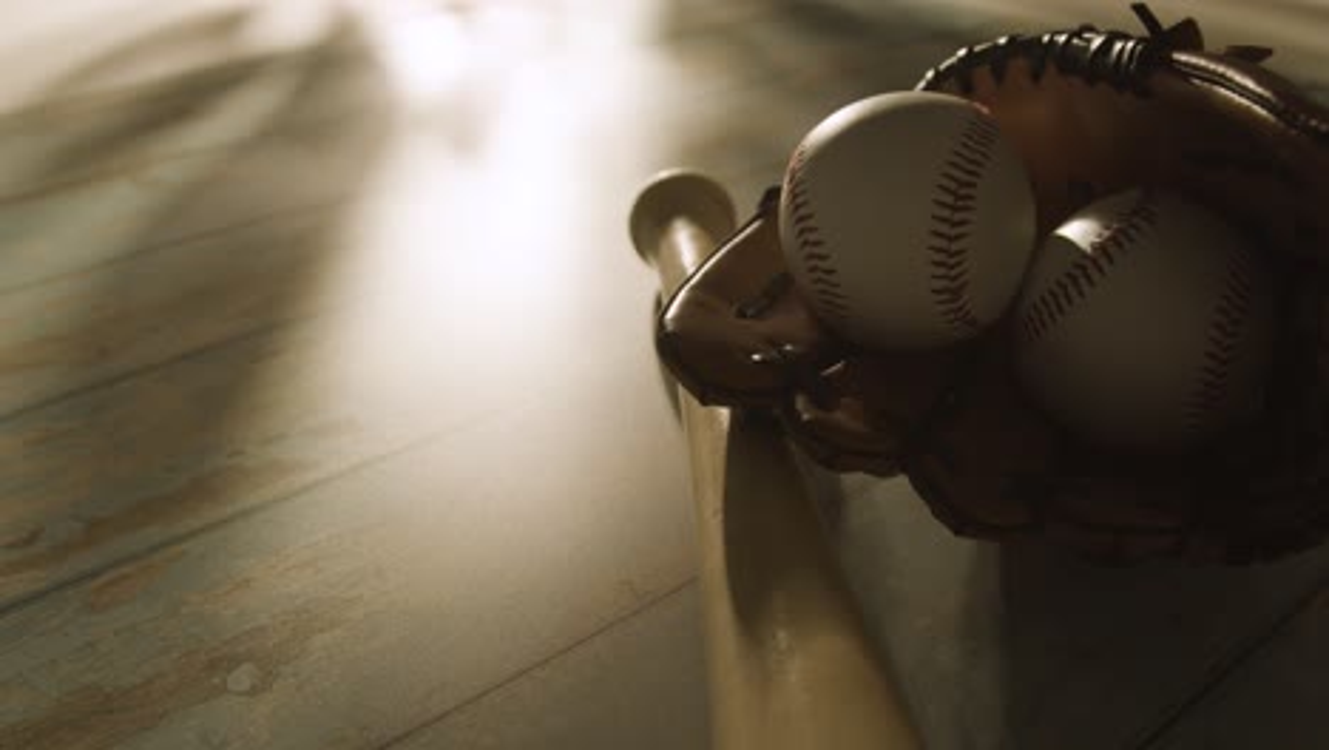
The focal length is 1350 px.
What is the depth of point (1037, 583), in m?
0.414
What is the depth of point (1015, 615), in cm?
40.7
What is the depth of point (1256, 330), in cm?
38.1
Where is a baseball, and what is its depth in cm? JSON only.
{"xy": [1145, 325], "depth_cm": 38.3}
